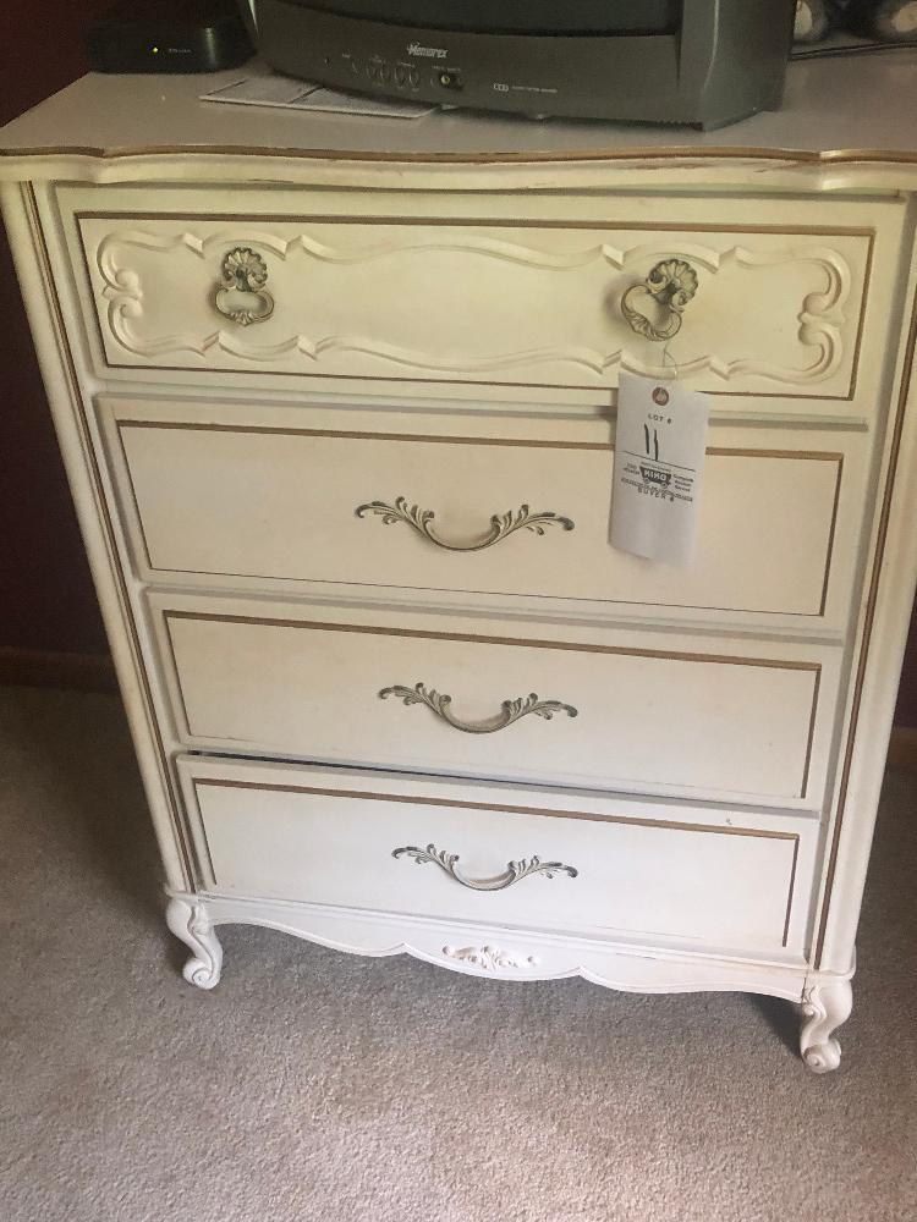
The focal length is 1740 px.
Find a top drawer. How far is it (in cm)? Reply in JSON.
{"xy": [493, 286], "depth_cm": 154.2}
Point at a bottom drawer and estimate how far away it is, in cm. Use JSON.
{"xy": [501, 854], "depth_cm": 189.2}
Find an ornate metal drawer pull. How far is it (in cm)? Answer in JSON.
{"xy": [488, 540], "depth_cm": 166.2}
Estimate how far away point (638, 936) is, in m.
1.920
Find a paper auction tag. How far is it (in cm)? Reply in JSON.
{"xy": [658, 468], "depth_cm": 159.1}
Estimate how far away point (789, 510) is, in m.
1.598
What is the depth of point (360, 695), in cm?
181.2
